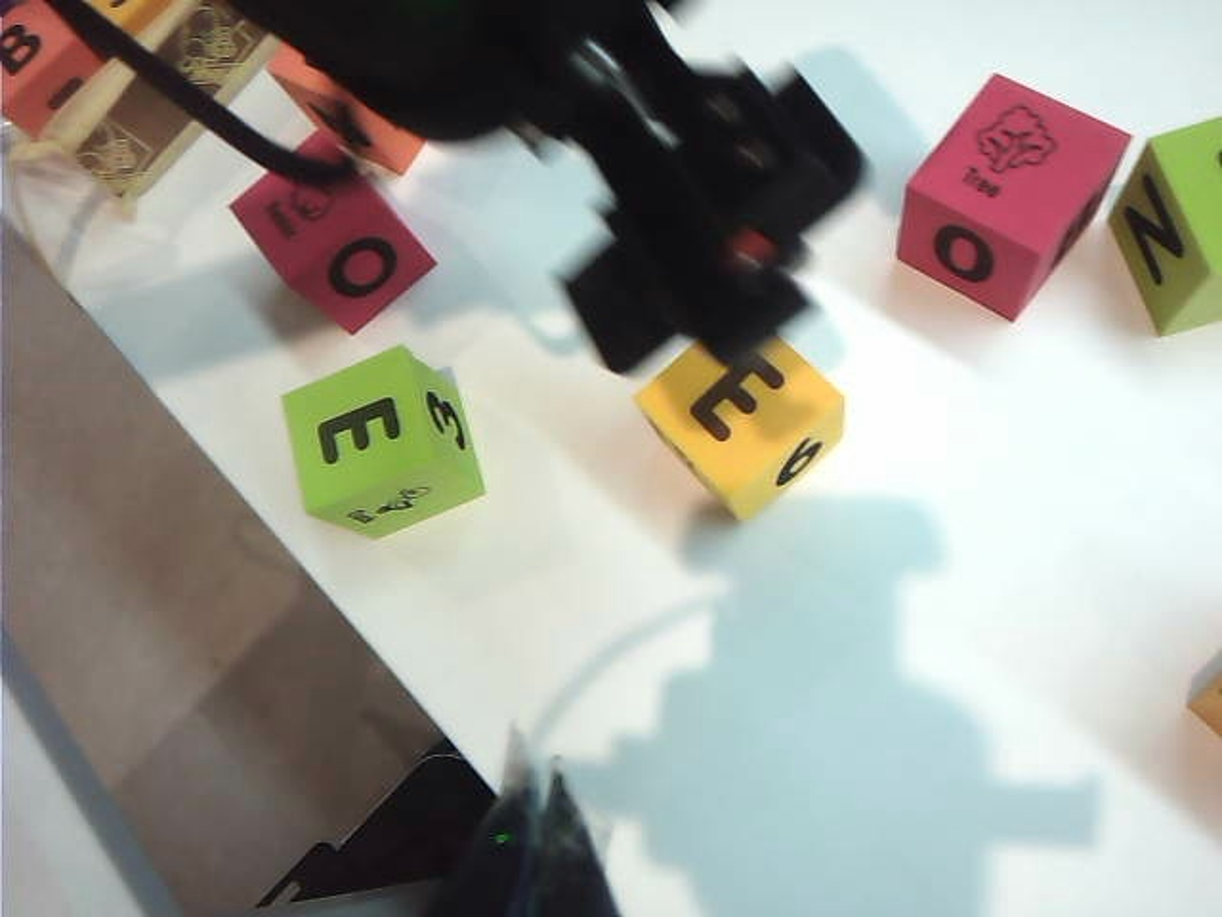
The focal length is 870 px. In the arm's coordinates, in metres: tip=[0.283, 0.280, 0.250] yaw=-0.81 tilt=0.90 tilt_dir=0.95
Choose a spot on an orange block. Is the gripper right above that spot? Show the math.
Orange block: at (354, 125)
Spot straight below the gripper: (745, 770)
Error right in the picture ~ -0.159 m
Error up in the picture ~ 0.261 m
Picture right, in the arm's axes = (cos(yaw), sin(yaw)) = (cos(-0.81), sin(-0.81)) = (0.689, -0.724)
Picture up, in the arm's axes = (-sin(yaw), cos(yaw)) = (0.724, 0.689)
Move = error right * picture right + error up * picture up = -0.159 * (0.689, -0.724) + 0.261 * (0.724, 0.689) = (0.079, 0.295) m
Goal = tip + move = (0.283, 0.280) + (0.079, 0.295) = (0.362, 0.575) m
Distance to move = sqrt(0.079**2 + 0.295**2) = 0.305 m
Lined up (within 0.02 m)? 0.305 >= 0.02, so no
